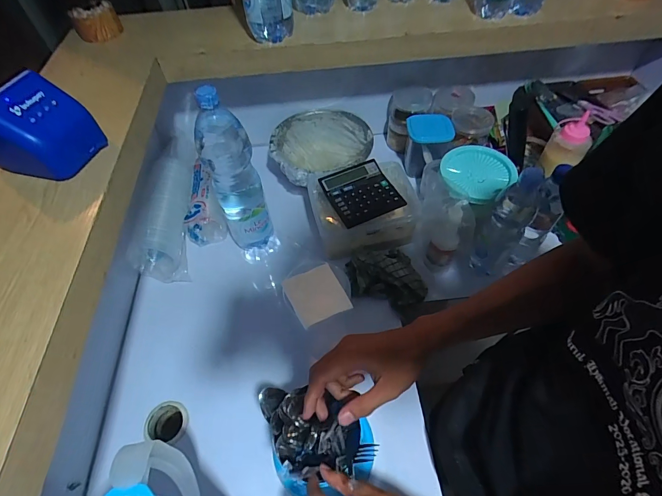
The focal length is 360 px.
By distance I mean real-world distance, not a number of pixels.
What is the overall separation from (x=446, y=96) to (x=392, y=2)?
0.259 metres

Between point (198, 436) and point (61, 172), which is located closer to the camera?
point (61, 172)

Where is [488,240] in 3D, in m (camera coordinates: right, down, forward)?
(0.286, -0.014, 0.649)

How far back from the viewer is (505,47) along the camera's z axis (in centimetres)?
67.6

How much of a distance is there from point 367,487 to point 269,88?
719mm

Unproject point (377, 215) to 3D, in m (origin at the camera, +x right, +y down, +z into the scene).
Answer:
(0.087, -0.061, 0.667)

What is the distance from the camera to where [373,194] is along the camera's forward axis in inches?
27.21

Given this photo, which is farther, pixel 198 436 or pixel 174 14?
pixel 174 14

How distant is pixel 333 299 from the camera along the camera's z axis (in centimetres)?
52.6

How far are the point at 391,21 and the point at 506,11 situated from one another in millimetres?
227

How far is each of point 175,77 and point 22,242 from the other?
0.407m

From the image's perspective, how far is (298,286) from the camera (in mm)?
534

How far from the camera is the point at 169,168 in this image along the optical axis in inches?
31.31

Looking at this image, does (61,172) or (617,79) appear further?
(617,79)

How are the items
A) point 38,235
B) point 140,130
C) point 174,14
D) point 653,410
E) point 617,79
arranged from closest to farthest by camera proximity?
point 653,410 → point 38,235 → point 140,130 → point 174,14 → point 617,79

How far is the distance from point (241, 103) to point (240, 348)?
53.7cm

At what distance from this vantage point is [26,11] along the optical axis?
28.71 inches

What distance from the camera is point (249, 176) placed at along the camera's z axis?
24.77 inches

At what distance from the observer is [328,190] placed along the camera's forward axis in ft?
2.286

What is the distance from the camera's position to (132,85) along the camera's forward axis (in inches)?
22.76

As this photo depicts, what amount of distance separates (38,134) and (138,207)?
0.271 meters

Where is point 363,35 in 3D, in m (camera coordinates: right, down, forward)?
(0.061, -0.398, 0.670)

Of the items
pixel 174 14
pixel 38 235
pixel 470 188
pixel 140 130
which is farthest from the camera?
pixel 174 14
